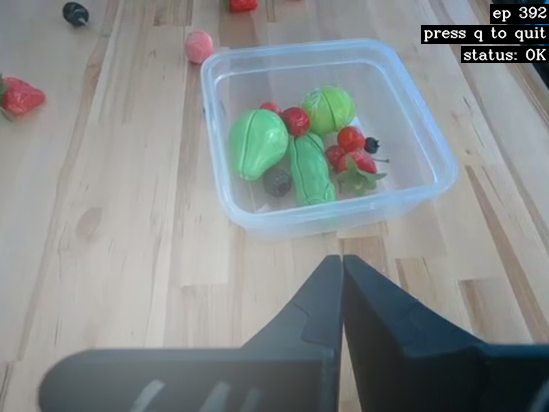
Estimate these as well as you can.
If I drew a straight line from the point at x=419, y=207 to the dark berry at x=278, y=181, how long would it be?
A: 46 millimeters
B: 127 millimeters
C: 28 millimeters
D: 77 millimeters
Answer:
B: 127 millimeters
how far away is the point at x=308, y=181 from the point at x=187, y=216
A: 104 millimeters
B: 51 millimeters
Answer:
A: 104 millimeters
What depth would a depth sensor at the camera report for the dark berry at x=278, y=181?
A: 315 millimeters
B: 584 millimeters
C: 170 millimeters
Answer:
A: 315 millimeters
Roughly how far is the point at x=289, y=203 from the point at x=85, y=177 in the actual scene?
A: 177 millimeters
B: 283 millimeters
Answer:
A: 177 millimeters
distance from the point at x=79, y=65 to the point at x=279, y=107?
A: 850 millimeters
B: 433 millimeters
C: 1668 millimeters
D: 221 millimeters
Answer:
D: 221 millimeters
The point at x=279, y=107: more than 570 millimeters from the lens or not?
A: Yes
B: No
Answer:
B: No
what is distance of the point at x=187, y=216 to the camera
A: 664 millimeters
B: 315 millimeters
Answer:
B: 315 millimeters
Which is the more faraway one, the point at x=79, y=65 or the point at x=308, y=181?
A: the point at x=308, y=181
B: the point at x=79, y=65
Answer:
B: the point at x=79, y=65
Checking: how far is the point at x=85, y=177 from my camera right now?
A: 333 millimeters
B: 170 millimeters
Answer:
A: 333 millimeters
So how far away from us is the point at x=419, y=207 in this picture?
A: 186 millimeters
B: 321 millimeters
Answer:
B: 321 millimeters
